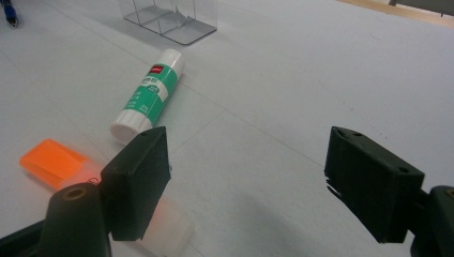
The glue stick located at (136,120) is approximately 2cm in width.
